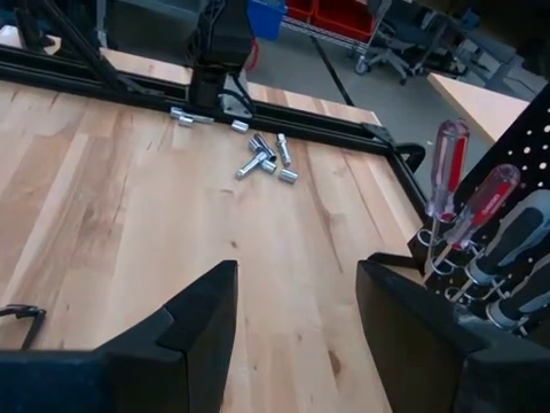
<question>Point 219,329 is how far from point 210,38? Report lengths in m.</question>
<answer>about 0.515 meters</answer>
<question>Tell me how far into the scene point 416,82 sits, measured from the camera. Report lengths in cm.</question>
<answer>about 390.2 centimeters</answer>
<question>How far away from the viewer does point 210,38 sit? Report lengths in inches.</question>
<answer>about 20.3 inches</answer>
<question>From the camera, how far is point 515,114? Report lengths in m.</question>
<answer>about 1.368 meters</answer>
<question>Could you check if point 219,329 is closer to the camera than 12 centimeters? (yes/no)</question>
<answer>yes</answer>
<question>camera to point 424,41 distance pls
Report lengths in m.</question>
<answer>about 3.705 meters</answer>
